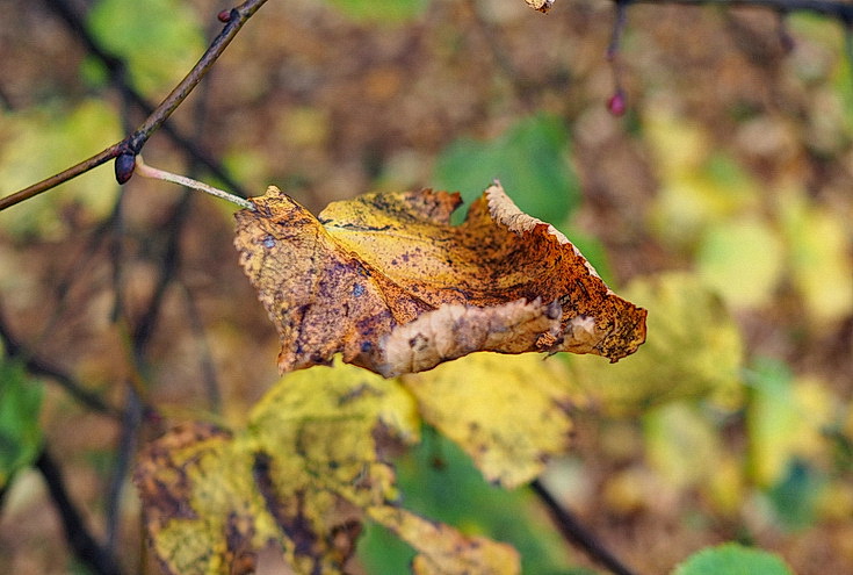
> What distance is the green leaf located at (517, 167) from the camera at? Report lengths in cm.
32.1 cm
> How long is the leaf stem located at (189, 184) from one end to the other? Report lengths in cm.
2.1 cm
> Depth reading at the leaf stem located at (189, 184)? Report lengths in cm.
18.8 cm
